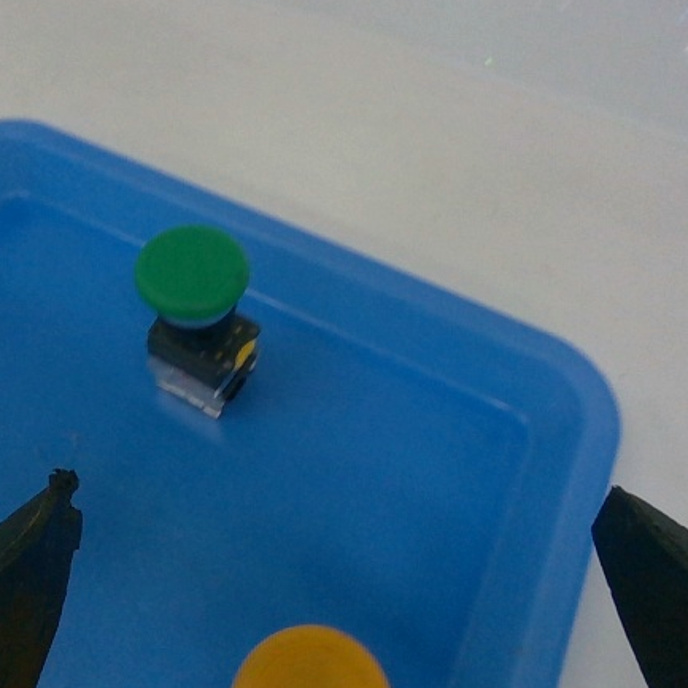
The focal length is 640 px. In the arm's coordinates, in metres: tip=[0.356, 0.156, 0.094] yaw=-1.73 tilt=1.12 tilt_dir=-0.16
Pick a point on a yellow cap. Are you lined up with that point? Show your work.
Yellow cap: at (312, 684)
Spot straight below the gripper: (296, 657)
Gap right in the picture ~ 0.001 m
Gap up in the picture ~ -0.018 m
Picture right, in the arm's axes = (cos(yaw), sin(yaw)) = (cos(-1.73), sin(-1.73)) = (-0.159, -0.987)
Picture up, in the arm's axes = (-sin(yaw), cos(yaw)) = (0.987, -0.159)
Move = gap right * picture right + gap up * picture up = 0.001 * (-0.159, -0.987) + (-0.018) * (0.987, -0.159) = (-0.018, 0.002) m
Target = tip + move = (0.356, 0.156) + (-0.018, 0.002) = (0.338, 0.158) m
Length of the move = sqrt((-0.018)**2 + 0.002**2) = 0.018 m
Lined up (within 0.02 m)? 0.018 < 0.02, so yes
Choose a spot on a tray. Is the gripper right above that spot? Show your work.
Tray: at (398, 445)
Spot straight below the gripper: (296, 657)
Gap right in the picture ~ 0.043 m
Gap up in the picture ~ 0.082 m
Picture right, in the arm's axes = (cos(yaw), sin(yaw)) = (cos(-1.73), sin(-1.73)) = (-0.159, -0.987)
Picture up, in the arm's axes = (-sin(yaw), cos(yaw)) = (0.987, -0.159)
Move = gap right * picture right + gap up * picture up = 0.043 * (-0.159, -0.987) + 0.082 * (0.987, -0.159) = (0.074, -0.055) m
Target = tip + move = (0.356, 0.156) + (0.074, -0.055) = (0.430, 0.101) m
Length of the move = sqrt(0.074**2 + (-0.055)**2) = 0.092 m
Lined up (within 0.02 m)? 0.092 >= 0.02, so no
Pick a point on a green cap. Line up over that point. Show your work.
Green cap: at (189, 270)
Spot straight below the gripper: (296, 657)
Gap right in the picture ~ -0.039 m
Gap up in the picture ~ 0.106 m
Picture right, in the arm's axes = (cos(yaw), sin(yaw)) = (cos(-1.73), sin(-1.73)) = (-0.159, -0.987)
Picture up, in the arm's axes = (-sin(yaw), cos(yaw)) = (0.987, -0.159)
Move = gap right * picture right + gap up * picture up = -0.039 * (-0.159, -0.987) + 0.106 * (0.987, -0.159) = (0.111, 0.022) m
Target = tip + move = (0.356, 0.156) + (0.111, 0.022) = (0.467, 0.178) m
Length of the move = sqrt(0.111**2 + 0.022**2) = 0.113 m
Lined up already (within 0.02 m)? 0.113 >= 0.02, so no
